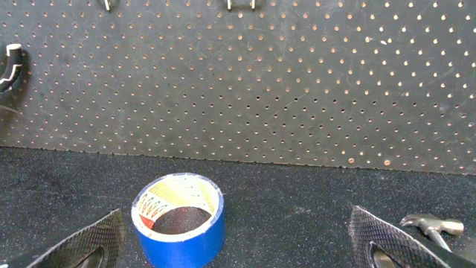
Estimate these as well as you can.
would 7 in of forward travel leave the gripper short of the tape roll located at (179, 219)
No.
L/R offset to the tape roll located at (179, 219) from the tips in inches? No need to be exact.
Left: 3 in.
